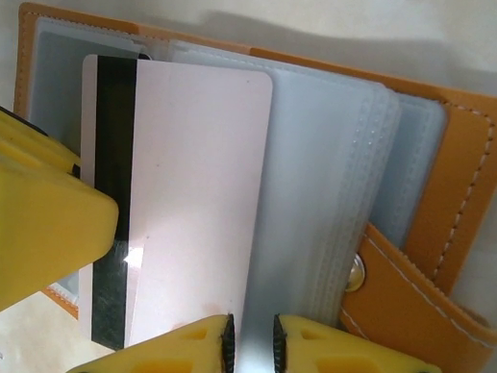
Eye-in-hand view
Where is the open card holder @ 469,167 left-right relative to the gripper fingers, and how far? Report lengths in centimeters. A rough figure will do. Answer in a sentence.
The lateral move that lines the hand up with the open card holder @ 469,167 is 4 cm right.
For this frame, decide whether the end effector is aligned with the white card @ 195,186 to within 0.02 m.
no
